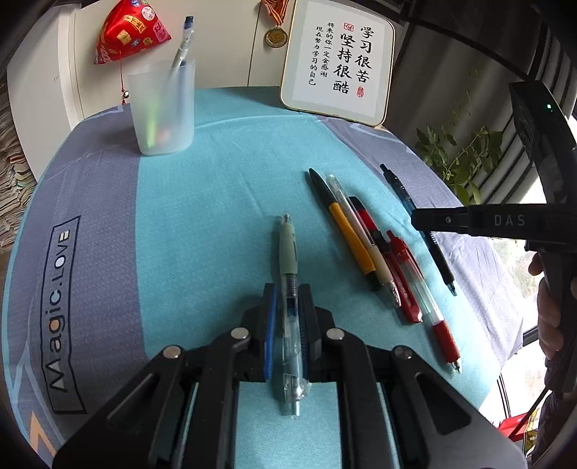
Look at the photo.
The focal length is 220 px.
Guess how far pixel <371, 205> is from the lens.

approximately 0.208m

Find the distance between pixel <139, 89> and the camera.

approximately 0.133m

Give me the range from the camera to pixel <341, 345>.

approximately 0.069m

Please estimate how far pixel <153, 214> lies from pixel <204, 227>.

approximately 0.047m

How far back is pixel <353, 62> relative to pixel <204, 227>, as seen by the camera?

approximately 0.127m

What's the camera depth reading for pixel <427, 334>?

approximately 0.133m

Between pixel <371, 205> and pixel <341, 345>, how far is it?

approximately 0.166m

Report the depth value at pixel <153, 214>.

approximately 0.153m

